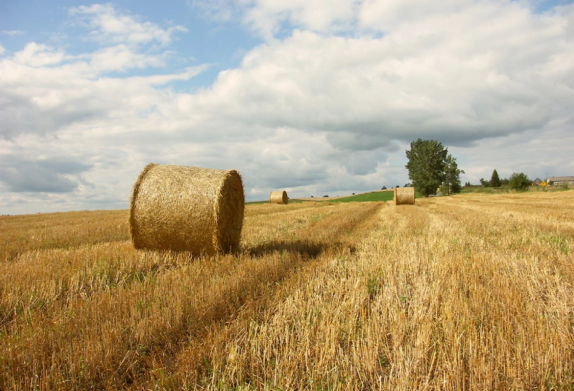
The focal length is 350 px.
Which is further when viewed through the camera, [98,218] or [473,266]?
[98,218]

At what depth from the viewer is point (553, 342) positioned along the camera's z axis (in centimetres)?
290

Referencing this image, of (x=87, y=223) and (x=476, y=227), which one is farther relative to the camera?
(x=87, y=223)

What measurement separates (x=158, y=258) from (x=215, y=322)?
356 centimetres

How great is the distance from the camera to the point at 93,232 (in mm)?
12148

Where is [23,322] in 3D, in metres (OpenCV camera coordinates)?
(-2.85, 1.37, 3.82)

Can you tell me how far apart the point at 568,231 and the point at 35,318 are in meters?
11.1

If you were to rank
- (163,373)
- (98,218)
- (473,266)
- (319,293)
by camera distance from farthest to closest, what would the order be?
1. (98,218)
2. (473,266)
3. (319,293)
4. (163,373)

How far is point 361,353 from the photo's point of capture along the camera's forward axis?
2922 millimetres

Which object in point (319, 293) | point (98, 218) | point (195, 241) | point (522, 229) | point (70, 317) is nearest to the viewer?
point (70, 317)

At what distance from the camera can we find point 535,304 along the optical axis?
151 inches

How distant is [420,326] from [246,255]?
4.12 m

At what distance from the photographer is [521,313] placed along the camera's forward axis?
3619 mm

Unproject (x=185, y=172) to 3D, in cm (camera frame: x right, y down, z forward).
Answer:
(-227, -52, 794)

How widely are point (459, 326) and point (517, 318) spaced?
75 cm

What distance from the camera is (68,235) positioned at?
11.4 meters

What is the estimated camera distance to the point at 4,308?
4148 mm

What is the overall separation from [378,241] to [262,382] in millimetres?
6321

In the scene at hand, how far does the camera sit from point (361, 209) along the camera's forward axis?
2194 cm

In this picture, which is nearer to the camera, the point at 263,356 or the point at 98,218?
the point at 263,356

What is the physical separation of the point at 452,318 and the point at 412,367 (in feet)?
3.38

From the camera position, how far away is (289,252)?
692 cm

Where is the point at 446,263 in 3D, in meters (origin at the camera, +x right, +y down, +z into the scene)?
(2.49, 1.06, 5.52)
